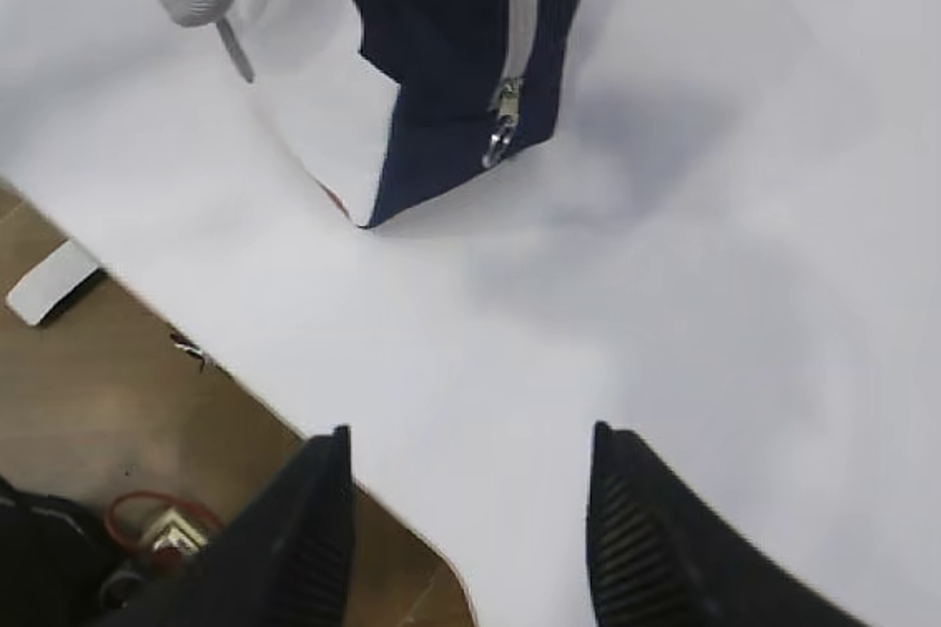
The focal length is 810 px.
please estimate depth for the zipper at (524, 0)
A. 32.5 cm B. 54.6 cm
A
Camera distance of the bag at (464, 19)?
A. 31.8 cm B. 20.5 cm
A
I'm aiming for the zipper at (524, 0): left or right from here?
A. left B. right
B
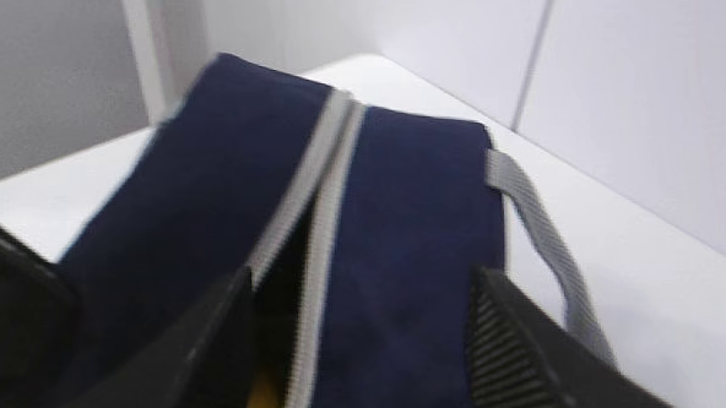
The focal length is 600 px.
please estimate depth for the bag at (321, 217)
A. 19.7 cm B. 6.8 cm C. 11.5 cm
A
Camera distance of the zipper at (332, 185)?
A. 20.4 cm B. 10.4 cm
A
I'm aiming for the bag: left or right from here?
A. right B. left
B
